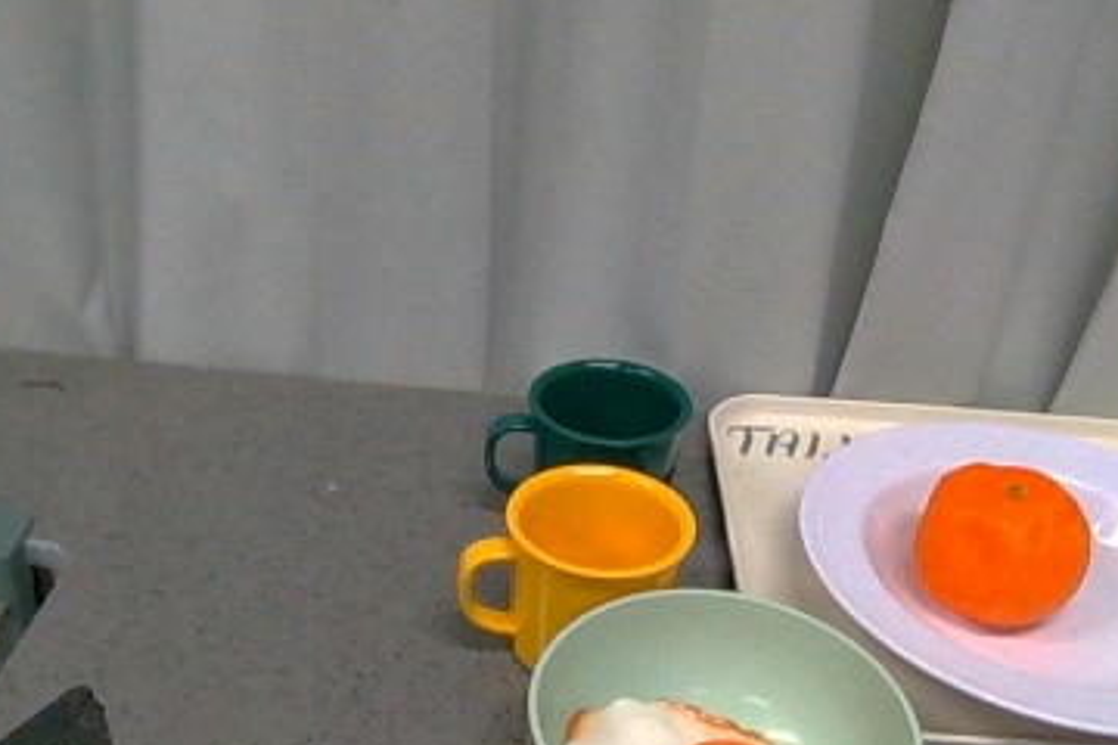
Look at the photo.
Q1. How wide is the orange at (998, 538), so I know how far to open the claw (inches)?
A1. 2.8 inches wide.

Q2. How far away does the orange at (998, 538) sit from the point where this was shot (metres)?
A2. 0.528 metres, roughly.

